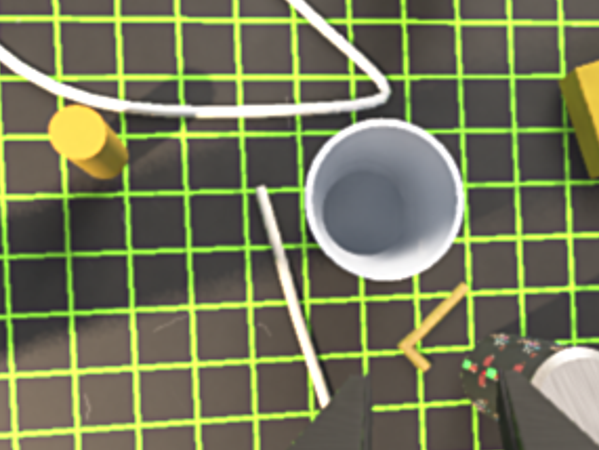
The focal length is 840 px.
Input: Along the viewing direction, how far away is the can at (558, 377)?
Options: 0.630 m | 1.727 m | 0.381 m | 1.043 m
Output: 0.381 m
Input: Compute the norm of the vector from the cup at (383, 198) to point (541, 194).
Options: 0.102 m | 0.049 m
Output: 0.102 m
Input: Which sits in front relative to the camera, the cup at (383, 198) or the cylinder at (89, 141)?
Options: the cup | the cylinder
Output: the cylinder
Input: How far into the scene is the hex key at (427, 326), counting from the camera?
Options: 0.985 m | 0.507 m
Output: 0.507 m
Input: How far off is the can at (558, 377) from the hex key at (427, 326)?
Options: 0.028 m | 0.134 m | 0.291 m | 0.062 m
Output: 0.134 m
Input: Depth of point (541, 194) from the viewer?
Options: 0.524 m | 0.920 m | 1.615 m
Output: 0.524 m
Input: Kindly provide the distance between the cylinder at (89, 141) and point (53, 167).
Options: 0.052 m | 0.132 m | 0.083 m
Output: 0.083 m
